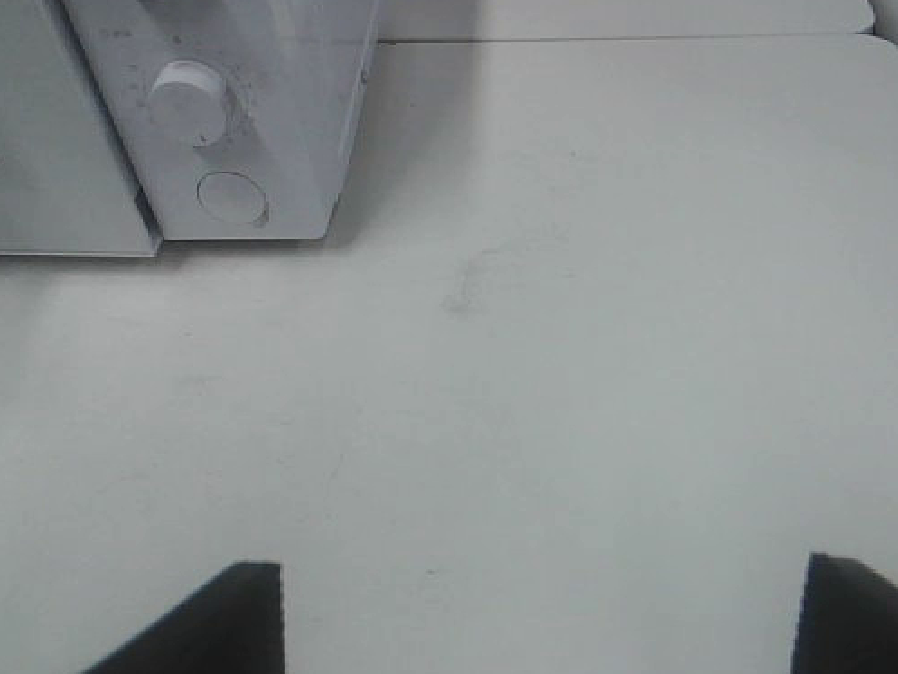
three-part fingertip move to the microwave at 136,121 - Left 0.199 metres, up 0.034 metres, forward 0.387 metres.
the round button at 188,100 lateral position vs fingertips - Left 0.162 metres.
the round button at 188,100 forward distance from tips along the gripper's pointing direction - 0.362 metres.
Aim at the round button at 188,100 image vertical direction - Up.
